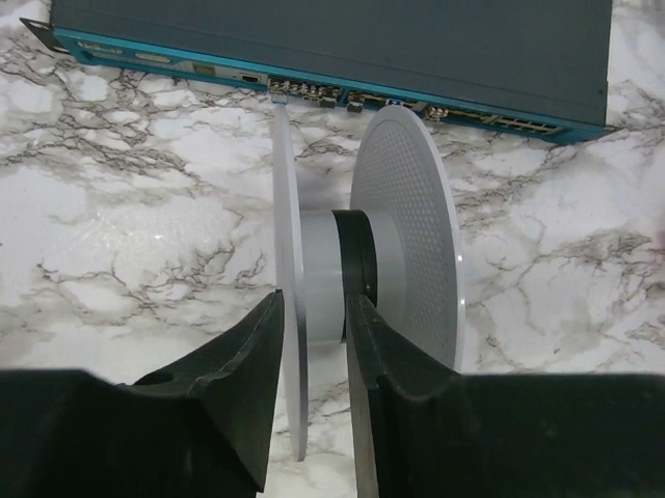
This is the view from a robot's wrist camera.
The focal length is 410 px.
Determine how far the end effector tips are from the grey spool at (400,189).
8.6 centimeters.
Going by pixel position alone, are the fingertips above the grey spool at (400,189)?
No.
